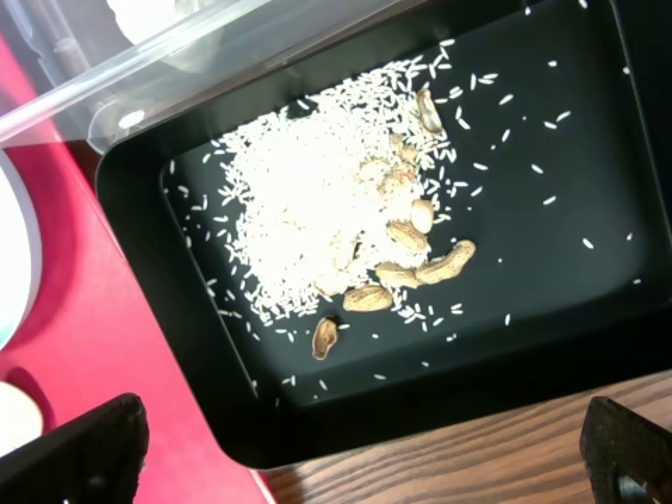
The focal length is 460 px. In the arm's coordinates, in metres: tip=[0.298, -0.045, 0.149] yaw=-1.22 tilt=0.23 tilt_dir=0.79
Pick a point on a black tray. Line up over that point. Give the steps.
Black tray: at (602, 329)
Where the gripper would land: (393, 253)
Gap right in the image ~ 0.112 m
Gap up in the image ~ -0.038 m
Image right, in the arm's axes = (cos(yaw), sin(yaw)) = (cos(-1.22), sin(-1.22)) = (0.344, -0.939)
Image up, in the arm's axes = (-sin(yaw), cos(yaw)) = (0.939, 0.344)
Move = gap right * image right + gap up * image up = 0.112 * (0.344, -0.939) + (-0.038) * (0.939, 0.344) = (0.003, -0.118) m
Target = tip + move = (0.298, -0.045) + (0.003, -0.118) = (0.301, -0.163) m
Distance to move = sqrt(0.003**2 + (-0.118)**2) = 0.118 m
Already lined up (within 0.02 m)? 0.118 >= 0.02, so no
